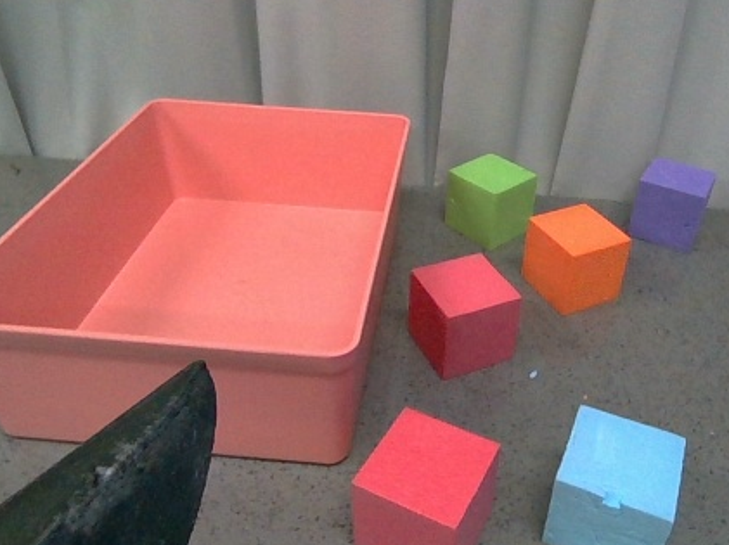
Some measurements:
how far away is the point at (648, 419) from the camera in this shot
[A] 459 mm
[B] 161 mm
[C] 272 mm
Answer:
[A]
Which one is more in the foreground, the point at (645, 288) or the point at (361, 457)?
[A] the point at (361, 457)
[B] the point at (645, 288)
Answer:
[A]
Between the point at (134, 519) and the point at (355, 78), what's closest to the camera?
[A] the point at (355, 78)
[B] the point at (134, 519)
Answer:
[B]
